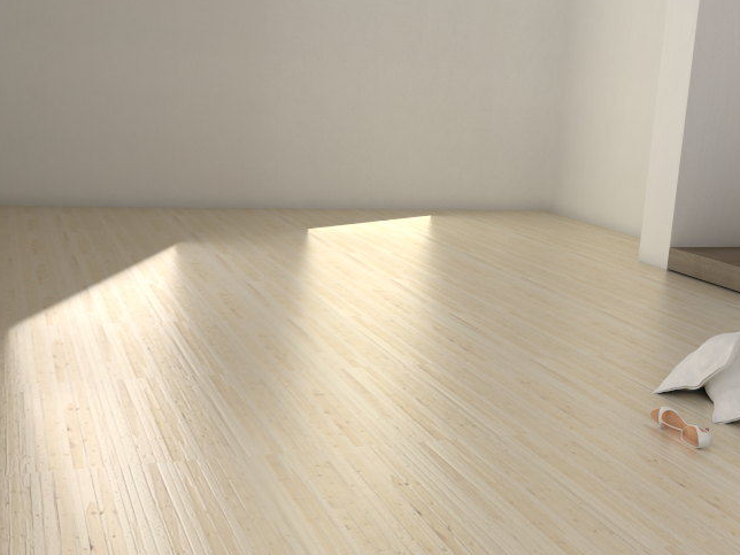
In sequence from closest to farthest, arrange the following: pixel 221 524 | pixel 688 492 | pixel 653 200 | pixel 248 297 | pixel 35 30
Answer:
pixel 221 524
pixel 688 492
pixel 248 297
pixel 653 200
pixel 35 30

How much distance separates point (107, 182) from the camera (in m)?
8.66

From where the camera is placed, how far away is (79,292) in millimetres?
5432

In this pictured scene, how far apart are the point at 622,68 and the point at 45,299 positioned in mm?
5615

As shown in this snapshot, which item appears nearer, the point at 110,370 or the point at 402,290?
the point at 110,370

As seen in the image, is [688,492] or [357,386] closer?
[688,492]

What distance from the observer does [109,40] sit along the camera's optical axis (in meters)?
8.44

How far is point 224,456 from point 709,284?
438cm

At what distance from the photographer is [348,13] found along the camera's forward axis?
9.06 meters

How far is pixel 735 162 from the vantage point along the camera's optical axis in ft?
23.3

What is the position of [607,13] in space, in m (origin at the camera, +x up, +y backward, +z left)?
(2.33, -9.07, -2.10)

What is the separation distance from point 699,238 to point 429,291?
2323 mm

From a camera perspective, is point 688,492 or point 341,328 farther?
point 341,328

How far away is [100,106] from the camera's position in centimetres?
852

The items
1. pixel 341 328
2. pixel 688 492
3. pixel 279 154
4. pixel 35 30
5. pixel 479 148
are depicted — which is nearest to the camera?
pixel 688 492

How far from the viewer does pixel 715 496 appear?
310cm

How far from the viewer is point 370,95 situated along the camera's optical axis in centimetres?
928

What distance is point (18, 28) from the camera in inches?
323

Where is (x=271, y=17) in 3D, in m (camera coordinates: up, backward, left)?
(2.22, -8.84, 0.84)

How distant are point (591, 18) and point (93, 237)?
16.2 feet

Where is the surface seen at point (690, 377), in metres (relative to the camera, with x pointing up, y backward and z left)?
(-0.41, -4.14, -1.31)

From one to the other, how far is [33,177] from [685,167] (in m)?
5.13

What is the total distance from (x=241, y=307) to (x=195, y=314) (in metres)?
0.29
